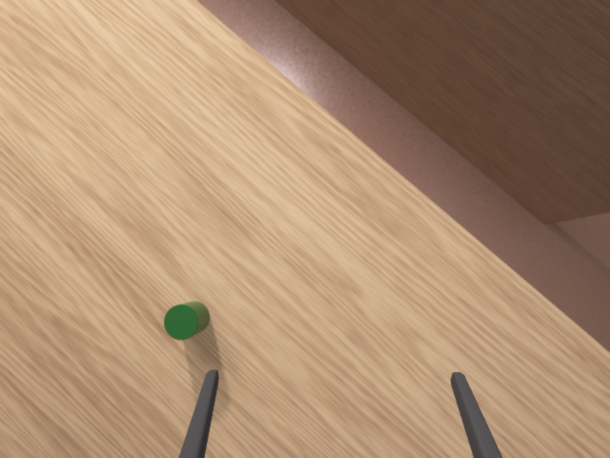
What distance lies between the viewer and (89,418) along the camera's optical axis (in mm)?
398

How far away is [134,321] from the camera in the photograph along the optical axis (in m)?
0.401

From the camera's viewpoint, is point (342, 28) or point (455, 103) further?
point (342, 28)

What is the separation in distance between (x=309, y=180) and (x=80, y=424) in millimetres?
286

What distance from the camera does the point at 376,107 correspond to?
1172 mm

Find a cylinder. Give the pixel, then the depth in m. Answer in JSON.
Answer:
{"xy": [186, 320], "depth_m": 0.364}

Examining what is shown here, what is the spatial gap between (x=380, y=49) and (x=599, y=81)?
1.597ft

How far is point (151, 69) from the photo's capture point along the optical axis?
41.7 cm

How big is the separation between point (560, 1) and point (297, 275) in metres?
0.448

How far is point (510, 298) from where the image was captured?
377mm

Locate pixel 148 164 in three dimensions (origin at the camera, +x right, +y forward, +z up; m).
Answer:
(-0.138, 0.410, 0.057)

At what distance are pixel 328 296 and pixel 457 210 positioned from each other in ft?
2.734

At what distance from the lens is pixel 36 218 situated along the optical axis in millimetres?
415

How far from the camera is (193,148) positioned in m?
0.408

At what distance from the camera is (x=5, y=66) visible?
1.406 feet

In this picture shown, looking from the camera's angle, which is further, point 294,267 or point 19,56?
point 19,56

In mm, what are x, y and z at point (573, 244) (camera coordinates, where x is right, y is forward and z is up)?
(640, 1108, -38)
